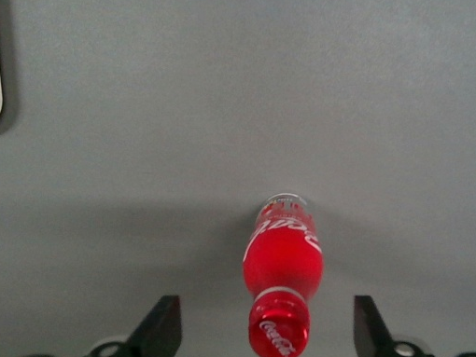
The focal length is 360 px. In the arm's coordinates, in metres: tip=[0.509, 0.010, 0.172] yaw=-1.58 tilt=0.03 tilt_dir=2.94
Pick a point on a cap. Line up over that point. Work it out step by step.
Cap: at (278, 329)
Where the gripper would land: (269, 263)
Gap right in the image: about 0.006 m
Gap up in the image: about -0.016 m
Image right, in the arm's axes = (cos(yaw), sin(yaw)) = (cos(-1.58), sin(-1.58)) = (-0.009, -1.000)
Image up, in the arm's axes = (-sin(yaw), cos(yaw)) = (1.000, -0.009)
Move = gap right * image right + gap up * image up = 0.006 * (-0.009, -1.000) + (-0.016) * (1.000, -0.009) = (-0.016, -0.006) m
New position = tip + move = (0.509, 0.010) + (-0.016, -0.006) = (0.493, 0.004) m
Length of the move = sqrt((-0.016)^2 + (-0.006)^2) = 0.017 m
Lined up before moving (within 0.02 m)? 0.017 < 0.02, so yes
